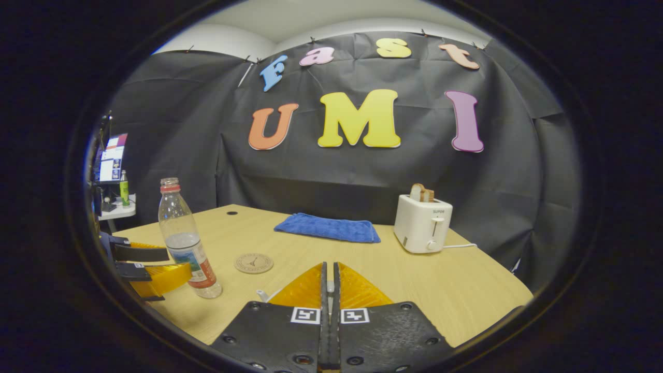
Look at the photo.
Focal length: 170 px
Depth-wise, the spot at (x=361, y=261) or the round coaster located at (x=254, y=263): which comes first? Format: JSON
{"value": "round coaster located at (x=254, y=263)"}
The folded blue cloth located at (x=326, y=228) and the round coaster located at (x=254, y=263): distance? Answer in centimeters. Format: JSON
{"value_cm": 29.9}
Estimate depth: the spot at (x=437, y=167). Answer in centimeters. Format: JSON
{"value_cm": 53.7}
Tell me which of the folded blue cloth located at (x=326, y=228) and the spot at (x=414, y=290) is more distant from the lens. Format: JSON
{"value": "folded blue cloth located at (x=326, y=228)"}
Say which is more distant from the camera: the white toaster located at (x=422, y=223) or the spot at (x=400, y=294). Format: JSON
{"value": "white toaster located at (x=422, y=223)"}
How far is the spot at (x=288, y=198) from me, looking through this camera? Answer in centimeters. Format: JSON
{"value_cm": 77.3}
